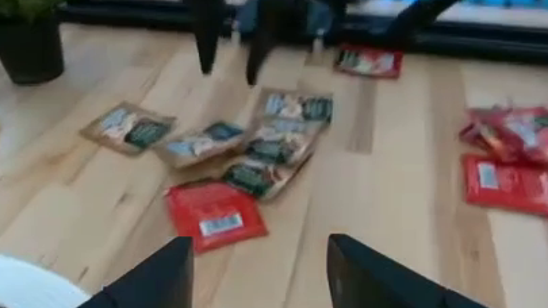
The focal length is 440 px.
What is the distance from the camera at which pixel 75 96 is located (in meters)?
0.47

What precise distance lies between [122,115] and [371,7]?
0.38 m

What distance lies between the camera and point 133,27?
2.046 feet

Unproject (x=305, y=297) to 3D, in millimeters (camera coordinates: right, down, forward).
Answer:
(19, 93, 282)

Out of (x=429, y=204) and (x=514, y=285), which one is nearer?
(x=514, y=285)

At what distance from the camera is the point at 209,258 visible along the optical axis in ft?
0.99

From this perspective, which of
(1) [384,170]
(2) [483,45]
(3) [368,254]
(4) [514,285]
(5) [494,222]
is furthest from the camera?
(2) [483,45]

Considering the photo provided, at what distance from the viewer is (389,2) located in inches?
25.71

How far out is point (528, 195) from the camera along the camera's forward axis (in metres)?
0.36

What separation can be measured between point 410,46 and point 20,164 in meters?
0.46

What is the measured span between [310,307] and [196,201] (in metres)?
0.12

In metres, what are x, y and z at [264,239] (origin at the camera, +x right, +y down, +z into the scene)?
(-0.008, 0.063, 0.319)

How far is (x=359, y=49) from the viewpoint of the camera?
569 millimetres

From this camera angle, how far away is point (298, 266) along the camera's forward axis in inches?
11.87

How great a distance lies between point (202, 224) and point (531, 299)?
0.22m

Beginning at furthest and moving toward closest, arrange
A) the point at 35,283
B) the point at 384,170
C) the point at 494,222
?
1. the point at 384,170
2. the point at 494,222
3. the point at 35,283

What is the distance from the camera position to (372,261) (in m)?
0.09

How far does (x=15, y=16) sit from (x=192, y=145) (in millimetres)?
237

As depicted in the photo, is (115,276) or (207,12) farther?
(207,12)

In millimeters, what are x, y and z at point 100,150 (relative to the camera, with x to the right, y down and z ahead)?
(-163, -3, 397)

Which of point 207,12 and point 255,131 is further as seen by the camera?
point 255,131

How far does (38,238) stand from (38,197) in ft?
0.16

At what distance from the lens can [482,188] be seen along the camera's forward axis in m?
0.37
